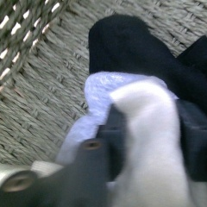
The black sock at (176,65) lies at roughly 9.4cm from the camera.
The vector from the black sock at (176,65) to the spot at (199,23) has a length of 5.1cm.
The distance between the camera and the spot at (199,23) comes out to 12.0cm.
